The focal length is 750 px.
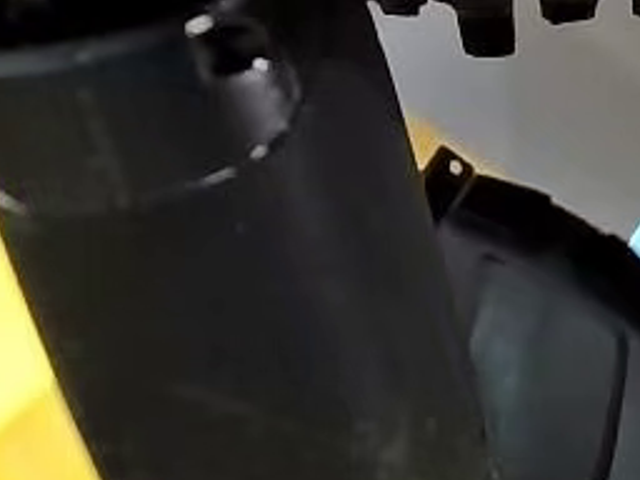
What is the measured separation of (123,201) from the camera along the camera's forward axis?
6.2 cm

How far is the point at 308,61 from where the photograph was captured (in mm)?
62

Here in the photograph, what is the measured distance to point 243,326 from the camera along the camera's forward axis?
2.55 inches

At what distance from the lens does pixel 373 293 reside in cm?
6.8

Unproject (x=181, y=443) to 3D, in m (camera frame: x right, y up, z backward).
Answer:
(-0.011, -0.017, -0.069)

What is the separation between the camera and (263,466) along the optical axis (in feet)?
0.229

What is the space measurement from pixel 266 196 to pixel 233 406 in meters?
0.018

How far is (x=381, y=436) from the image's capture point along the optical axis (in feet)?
0.230

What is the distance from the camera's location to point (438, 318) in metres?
0.076

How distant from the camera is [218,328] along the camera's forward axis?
65mm

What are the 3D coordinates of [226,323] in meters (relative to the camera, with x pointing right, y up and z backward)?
(-0.007, -0.006, -0.065)

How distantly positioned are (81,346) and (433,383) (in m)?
0.031

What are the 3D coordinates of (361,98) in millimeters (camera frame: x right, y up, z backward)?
(4, 12, -67)

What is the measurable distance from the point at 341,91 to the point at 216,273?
1.8 cm

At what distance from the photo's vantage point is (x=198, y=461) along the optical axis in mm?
70
